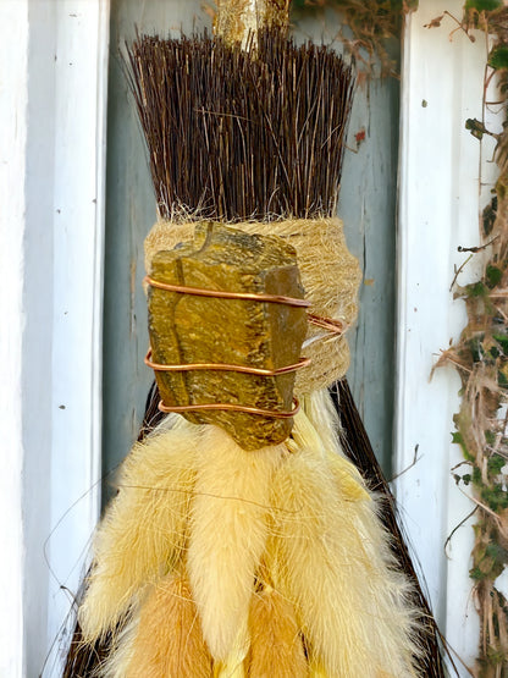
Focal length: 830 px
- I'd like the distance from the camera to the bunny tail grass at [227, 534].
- Maybe 8 in.
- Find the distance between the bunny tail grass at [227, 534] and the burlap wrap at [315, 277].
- Best guess: 3 in.
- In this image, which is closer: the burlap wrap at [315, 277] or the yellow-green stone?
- I'd say the yellow-green stone.
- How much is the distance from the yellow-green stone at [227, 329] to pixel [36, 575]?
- My estimate is 5 in.
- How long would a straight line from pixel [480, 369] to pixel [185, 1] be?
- About 7 in apart.
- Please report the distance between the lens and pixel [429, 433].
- Roughly 11 in.
